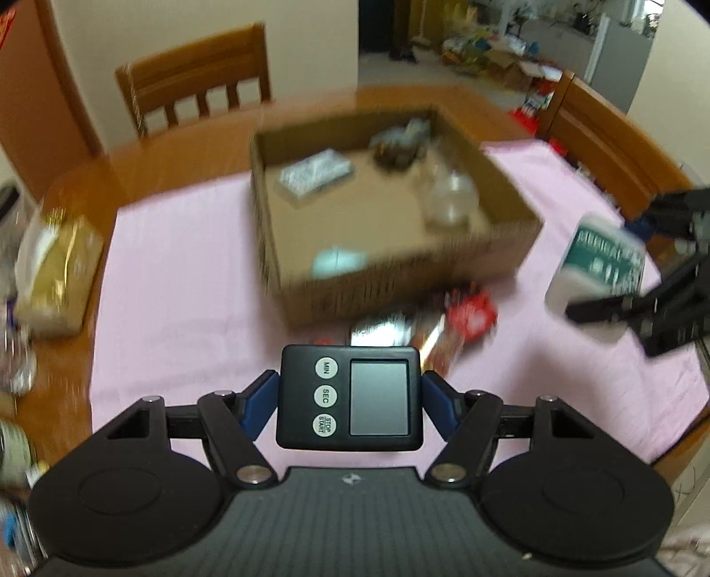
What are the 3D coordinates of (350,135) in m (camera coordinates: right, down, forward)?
(-0.001, -0.214, 0.398)

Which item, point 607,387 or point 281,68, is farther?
point 281,68

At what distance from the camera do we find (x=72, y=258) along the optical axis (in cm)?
28.1

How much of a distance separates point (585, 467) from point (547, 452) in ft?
0.034

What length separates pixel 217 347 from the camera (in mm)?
281

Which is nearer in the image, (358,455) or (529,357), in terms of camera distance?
(358,455)

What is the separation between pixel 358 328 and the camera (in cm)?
28.3

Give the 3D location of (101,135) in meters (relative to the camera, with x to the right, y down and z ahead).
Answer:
(-1.666, -1.085, 1.528)

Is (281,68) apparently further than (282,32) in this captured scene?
Yes

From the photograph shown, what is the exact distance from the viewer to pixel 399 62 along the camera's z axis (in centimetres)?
263.3

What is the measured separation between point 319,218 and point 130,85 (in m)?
0.673

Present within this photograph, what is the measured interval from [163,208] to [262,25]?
0.565 meters

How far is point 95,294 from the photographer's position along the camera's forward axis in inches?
12.26

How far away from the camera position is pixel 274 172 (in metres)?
0.394

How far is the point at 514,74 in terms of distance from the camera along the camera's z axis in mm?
2241

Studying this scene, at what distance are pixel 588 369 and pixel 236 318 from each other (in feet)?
1.158

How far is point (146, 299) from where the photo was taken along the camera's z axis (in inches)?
12.07
